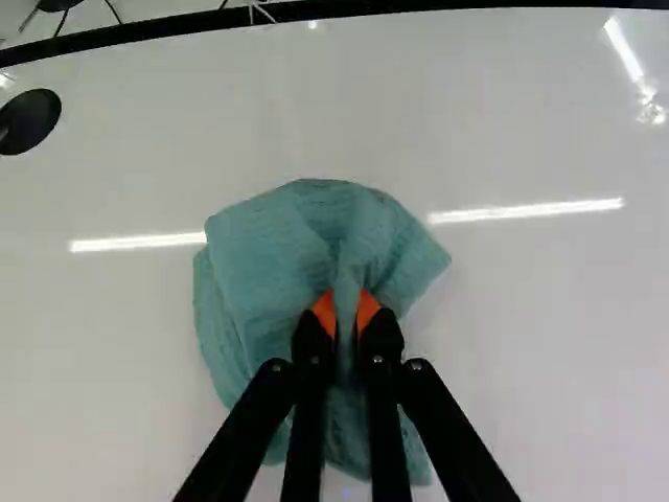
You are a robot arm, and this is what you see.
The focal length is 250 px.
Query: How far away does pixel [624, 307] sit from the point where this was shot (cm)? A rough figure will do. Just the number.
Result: 20
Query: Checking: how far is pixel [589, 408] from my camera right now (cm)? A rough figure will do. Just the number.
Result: 18
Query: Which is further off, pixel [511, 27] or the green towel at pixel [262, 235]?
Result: pixel [511, 27]
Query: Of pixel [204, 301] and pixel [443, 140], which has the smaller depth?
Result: pixel [204, 301]
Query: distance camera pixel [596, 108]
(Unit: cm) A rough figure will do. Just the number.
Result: 25
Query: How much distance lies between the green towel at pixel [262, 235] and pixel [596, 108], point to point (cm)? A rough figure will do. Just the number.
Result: 36
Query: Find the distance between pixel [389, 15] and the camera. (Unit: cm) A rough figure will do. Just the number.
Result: 29
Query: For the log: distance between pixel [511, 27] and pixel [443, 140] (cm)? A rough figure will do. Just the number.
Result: 19
